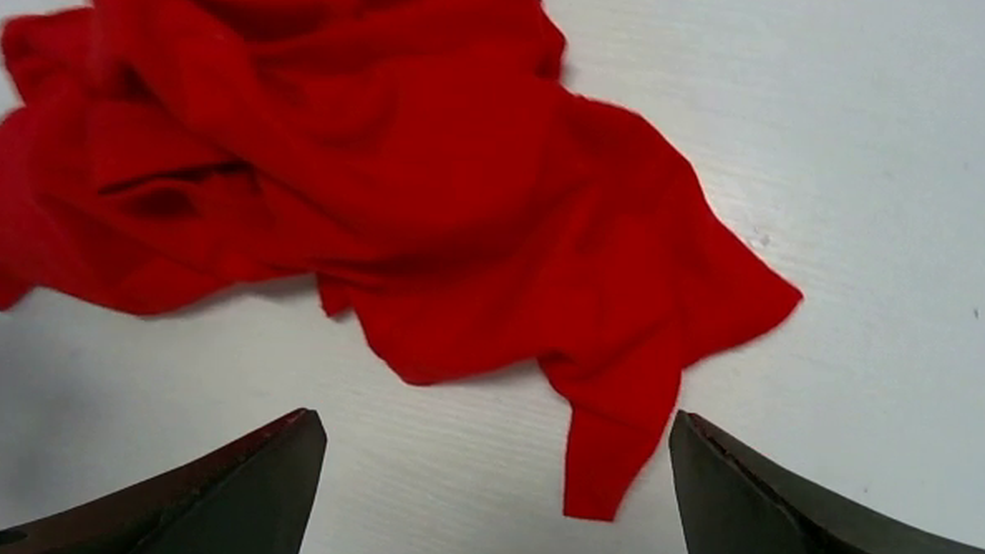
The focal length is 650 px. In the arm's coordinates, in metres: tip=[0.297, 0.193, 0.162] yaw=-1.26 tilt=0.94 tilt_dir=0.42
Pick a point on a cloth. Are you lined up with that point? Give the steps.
Cloth: at (354, 118)
Spot straight below the gripper: (559, 406)
Error right in the image ≈ -0.063 m
Error up in the image ≈ 0.102 m
Image right, in the arm's axes = (cos(yaw), sin(yaw)) = (cos(-1.26), sin(-1.26)) = (0.306, -0.952)
Image up, in the arm's axes = (-sin(yaw), cos(yaw)) = (0.952, 0.306)
Move = error right × image right + error up × image up = -0.063 × (0.306, -0.952) + 0.102 × (0.952, 0.306) = (0.078, 0.091) m
Goal = tip + move = (0.297, 0.193) + (0.078, 0.091) = (0.375, 0.284) m
Distance to move = √(0.078² + 0.091²) = 0.120 m
Lined up (within 0.02 m)? 0.120 ≥ 0.02, so no
